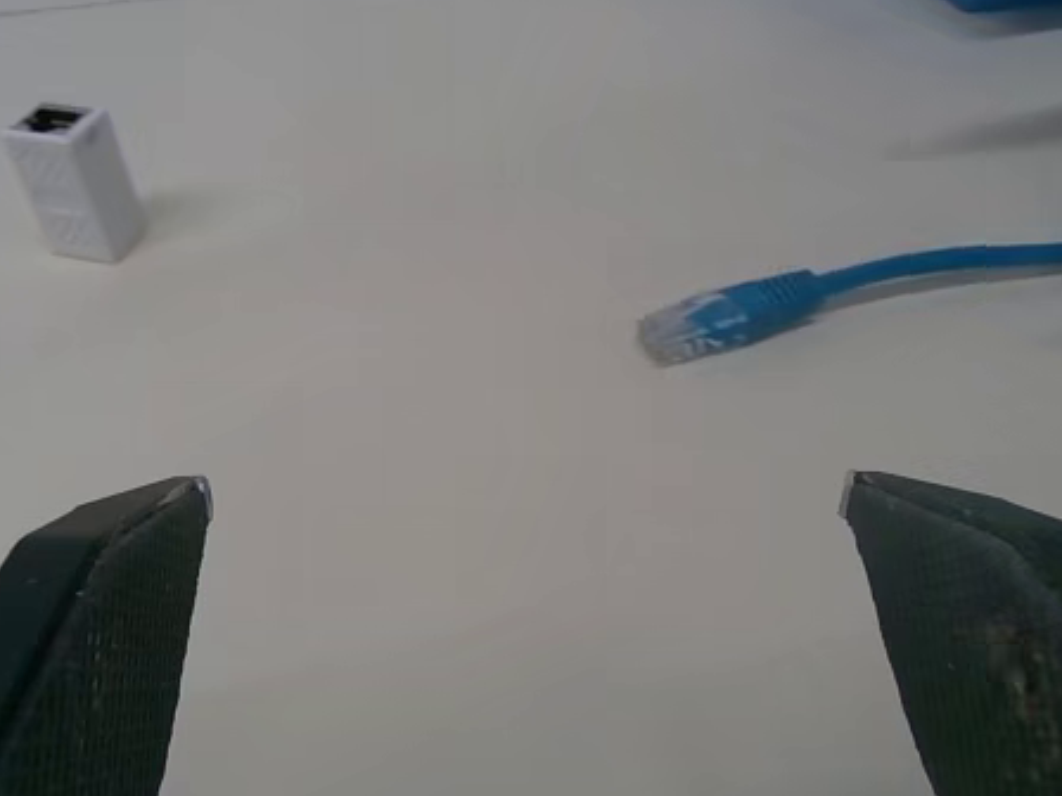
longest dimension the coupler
4cm
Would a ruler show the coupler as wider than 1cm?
yes
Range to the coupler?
22cm
